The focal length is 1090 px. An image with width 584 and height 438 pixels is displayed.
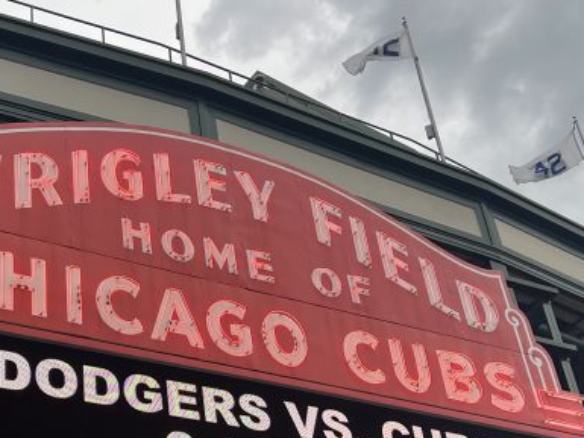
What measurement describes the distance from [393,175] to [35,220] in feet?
25.2

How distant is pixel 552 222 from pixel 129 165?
31.1ft

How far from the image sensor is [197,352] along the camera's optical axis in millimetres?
11716

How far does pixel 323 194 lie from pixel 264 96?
232 centimetres

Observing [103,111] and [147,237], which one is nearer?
[147,237]

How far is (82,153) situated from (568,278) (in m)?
10.0

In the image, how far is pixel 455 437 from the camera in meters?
13.2

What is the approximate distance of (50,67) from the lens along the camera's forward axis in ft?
48.4

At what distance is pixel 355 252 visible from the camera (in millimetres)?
14650

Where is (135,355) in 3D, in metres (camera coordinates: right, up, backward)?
(-1.63, -1.42, -11.20)

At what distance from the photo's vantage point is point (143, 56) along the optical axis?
15.4 m

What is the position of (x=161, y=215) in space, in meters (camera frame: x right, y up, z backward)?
(-1.55, 0.04, -12.89)

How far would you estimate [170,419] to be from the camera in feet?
35.7

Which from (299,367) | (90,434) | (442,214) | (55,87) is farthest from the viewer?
(442,214)

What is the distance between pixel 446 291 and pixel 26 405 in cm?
717

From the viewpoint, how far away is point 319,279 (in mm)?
13832

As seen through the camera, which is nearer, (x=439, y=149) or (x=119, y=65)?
(x=119, y=65)

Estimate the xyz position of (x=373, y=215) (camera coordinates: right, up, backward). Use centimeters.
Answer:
(113, 3, -1539)

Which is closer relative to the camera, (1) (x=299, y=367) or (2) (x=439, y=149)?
(1) (x=299, y=367)

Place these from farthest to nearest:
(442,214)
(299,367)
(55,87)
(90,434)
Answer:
1. (442,214)
2. (55,87)
3. (299,367)
4. (90,434)

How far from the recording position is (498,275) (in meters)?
16.5

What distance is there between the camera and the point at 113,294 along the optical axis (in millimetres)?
11595

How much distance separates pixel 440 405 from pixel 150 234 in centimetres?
417
